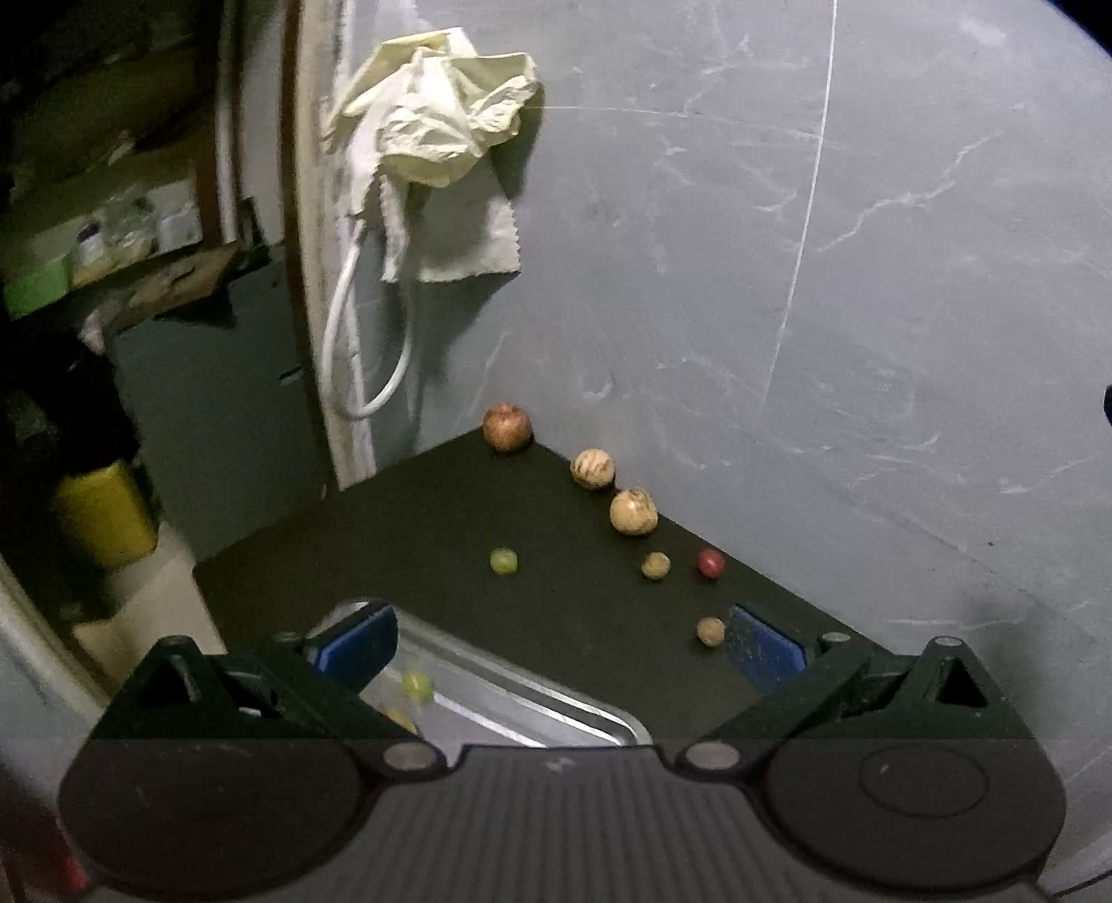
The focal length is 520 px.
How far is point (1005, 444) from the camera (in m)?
0.31
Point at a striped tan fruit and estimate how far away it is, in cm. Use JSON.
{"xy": [593, 467], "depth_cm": 60.5}
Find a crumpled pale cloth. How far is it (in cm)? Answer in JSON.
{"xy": [435, 139], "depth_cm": 42.7}
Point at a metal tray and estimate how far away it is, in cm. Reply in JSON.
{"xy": [557, 709], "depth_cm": 39.3}
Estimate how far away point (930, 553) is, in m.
0.40
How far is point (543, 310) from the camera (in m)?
0.61
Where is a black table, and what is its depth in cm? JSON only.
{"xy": [431, 528], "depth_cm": 55.6}
